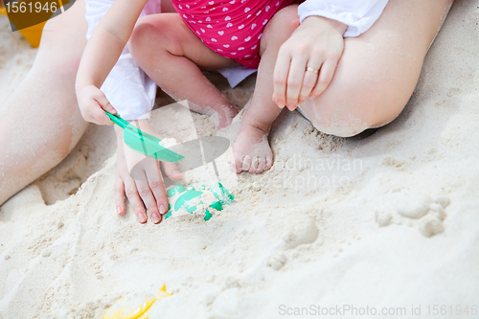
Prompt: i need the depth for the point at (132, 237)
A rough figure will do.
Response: 0.64 m

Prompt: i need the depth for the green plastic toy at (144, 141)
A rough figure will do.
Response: 0.64 m

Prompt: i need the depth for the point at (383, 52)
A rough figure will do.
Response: 0.55 m

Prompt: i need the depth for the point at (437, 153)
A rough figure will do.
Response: 0.54 m

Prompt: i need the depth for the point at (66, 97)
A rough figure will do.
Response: 0.83 m

